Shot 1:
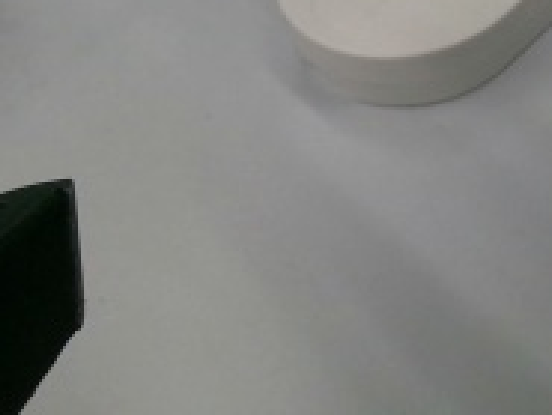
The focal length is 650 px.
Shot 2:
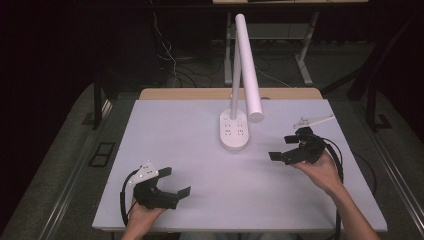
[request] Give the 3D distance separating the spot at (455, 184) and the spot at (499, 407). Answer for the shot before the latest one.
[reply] The distance of the spot at (455, 184) from the spot at (499, 407) is about 0.072 m.
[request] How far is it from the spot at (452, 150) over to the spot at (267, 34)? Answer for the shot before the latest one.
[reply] The Euclidean distance from the spot at (452, 150) to the spot at (267, 34) measures 0.098 m.
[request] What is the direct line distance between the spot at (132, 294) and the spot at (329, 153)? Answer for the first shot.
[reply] The direct distance between the spot at (132, 294) and the spot at (329, 153) works out to 0.086 m.
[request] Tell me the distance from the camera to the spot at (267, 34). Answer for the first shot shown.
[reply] The spot at (267, 34) is at a depth of 0.272 m.
